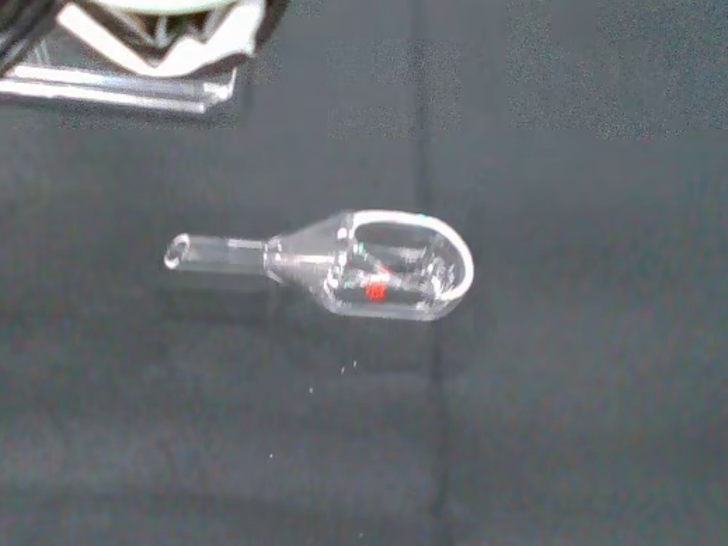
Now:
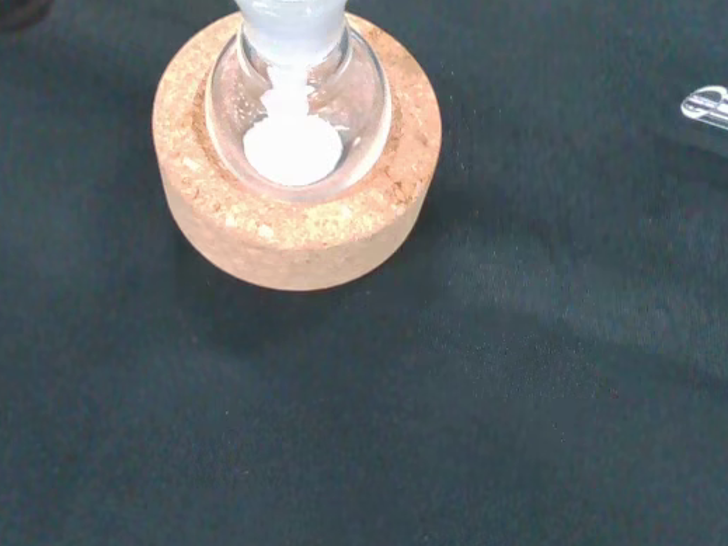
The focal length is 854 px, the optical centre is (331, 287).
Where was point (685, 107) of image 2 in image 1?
[167, 259]
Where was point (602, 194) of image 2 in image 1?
[105, 354]
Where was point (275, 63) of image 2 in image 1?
out of view
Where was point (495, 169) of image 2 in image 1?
[1, 355]
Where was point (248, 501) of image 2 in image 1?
out of view
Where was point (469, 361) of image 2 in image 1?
out of view
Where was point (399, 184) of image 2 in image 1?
out of view
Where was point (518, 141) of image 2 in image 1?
[23, 324]
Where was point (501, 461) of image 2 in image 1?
out of view
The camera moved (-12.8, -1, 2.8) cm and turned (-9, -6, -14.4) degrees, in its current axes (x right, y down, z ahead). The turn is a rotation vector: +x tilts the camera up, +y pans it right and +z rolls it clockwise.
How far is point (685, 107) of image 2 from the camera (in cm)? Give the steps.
In image 1: (167, 259)
Lens distortion: small
With the camera's turn undone = (167, 259) rotated by (9, 6, 14.4) degrees = (284, 96)
Parallax in x = 284 − 685 = -401 px
Pixels from centre = 284 − 331 = -47 px
Depth = (focal length × move right − pixels from centre × move ahead) ÷ parallax = (854 × (-12.8) − (-47) × 2.8) ÷ (-401) = (-10931.2 − (-131.6)) ÷ (-401) = -10799.6 ÷ (-401) = 26.9 cm
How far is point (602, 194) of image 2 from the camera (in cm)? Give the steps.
In image 1: (105, 354)
Lens distortion: small
With the camera's turn undone = (105, 354) rotated by (9, 6, 14.4) degrees = (204, 175)
Parallax in x = 204 − 602 = -398 px
Pixels from centre = 204 − 331 = -127 px
Depth = (focal length × move right − pixels from centre × move ahead) ÷ parallax = (854 × (-12.8) − (-127) × 2.8) ÷ (-398) = (-10931.2 − (-355.6)) ÷ (-398) = -10575.6 ÷ (-398) = 26.6 cm
